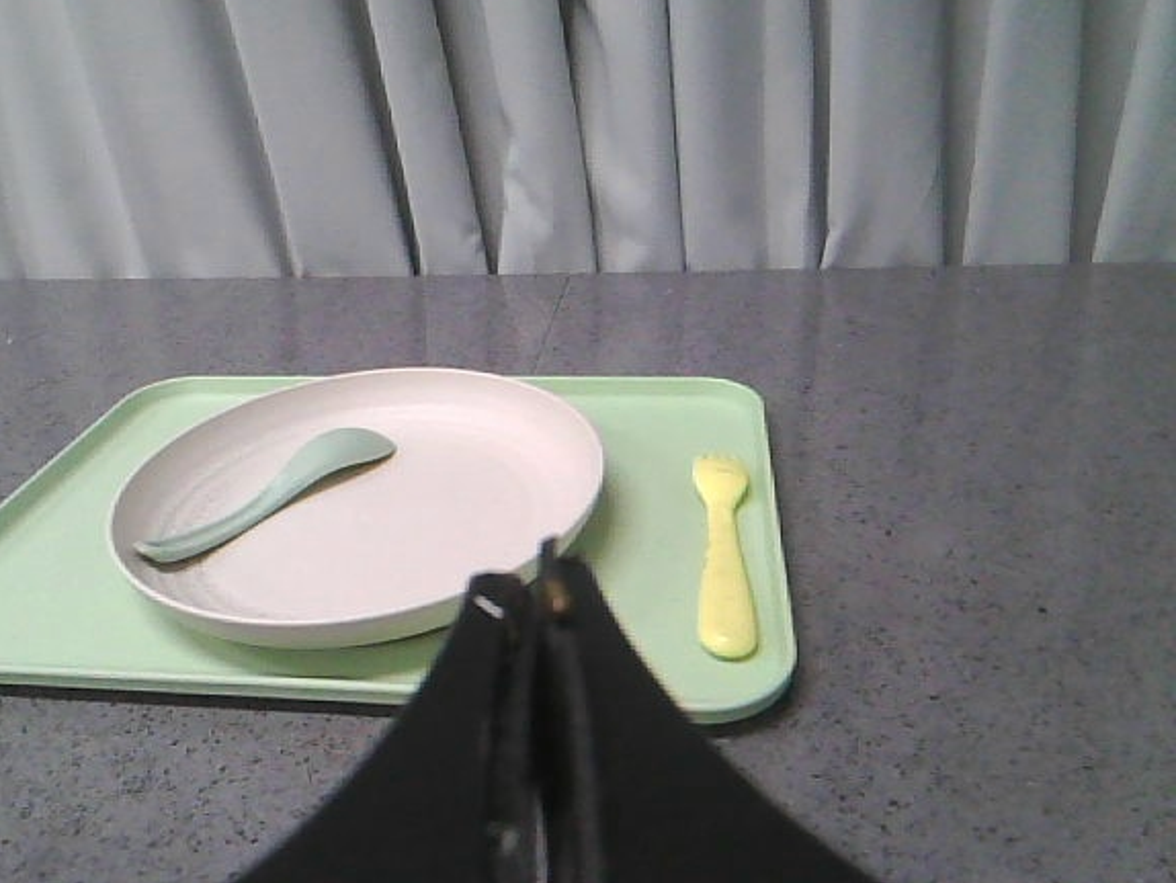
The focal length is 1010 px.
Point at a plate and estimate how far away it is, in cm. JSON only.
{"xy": [371, 558], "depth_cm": 45.2}
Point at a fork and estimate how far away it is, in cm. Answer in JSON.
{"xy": [728, 617], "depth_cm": 39.1}
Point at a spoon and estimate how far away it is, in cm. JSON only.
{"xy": [337, 449], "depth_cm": 51.8}
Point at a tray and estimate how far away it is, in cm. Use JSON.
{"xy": [25, 603], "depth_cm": 44.9}
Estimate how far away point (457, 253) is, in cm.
82.3
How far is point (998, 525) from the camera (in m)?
0.448
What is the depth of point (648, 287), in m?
0.766
